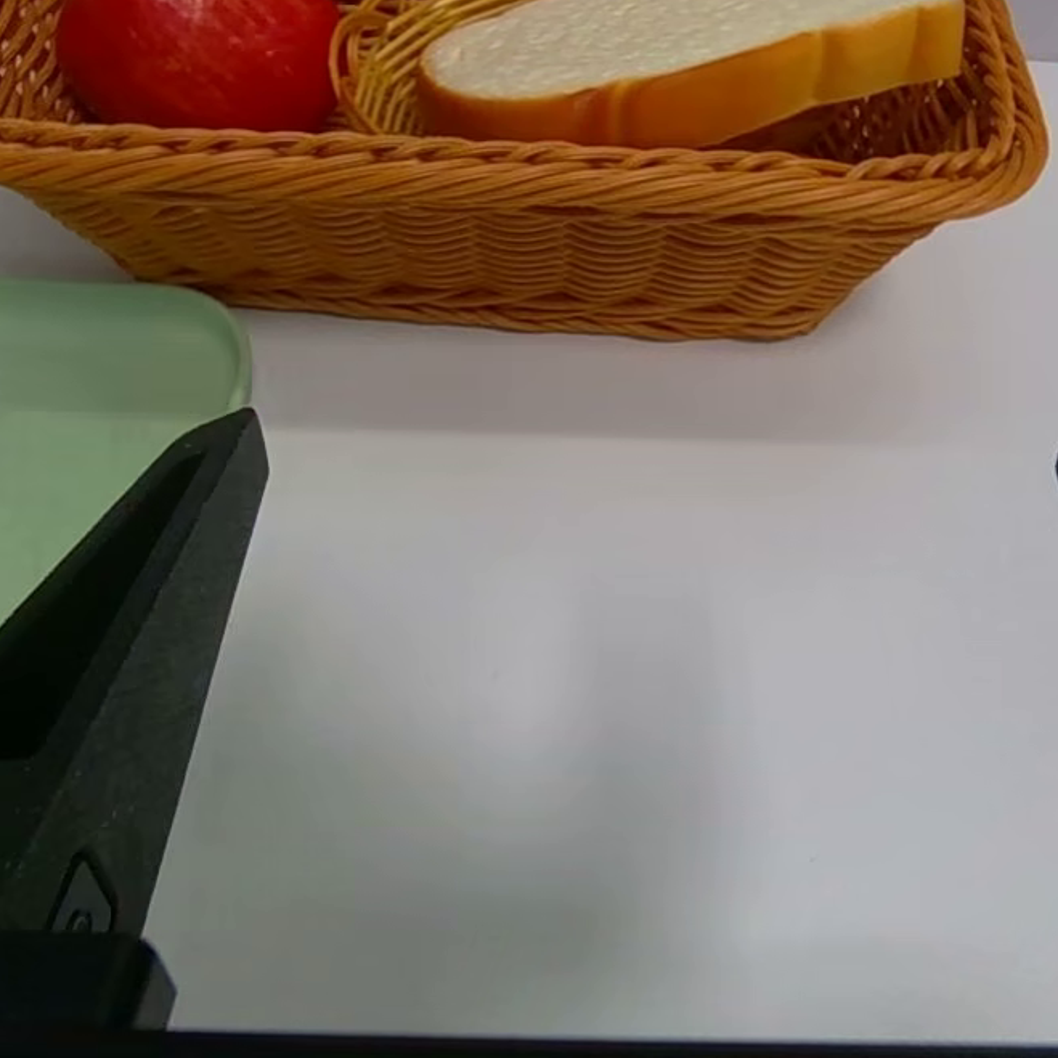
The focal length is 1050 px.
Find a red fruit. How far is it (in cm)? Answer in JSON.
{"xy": [199, 16], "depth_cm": 28.2}
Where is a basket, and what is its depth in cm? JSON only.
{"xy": [529, 236], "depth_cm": 28.1}
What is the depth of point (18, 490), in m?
0.290
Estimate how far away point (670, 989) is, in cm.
22.4
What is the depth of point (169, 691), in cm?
9.3
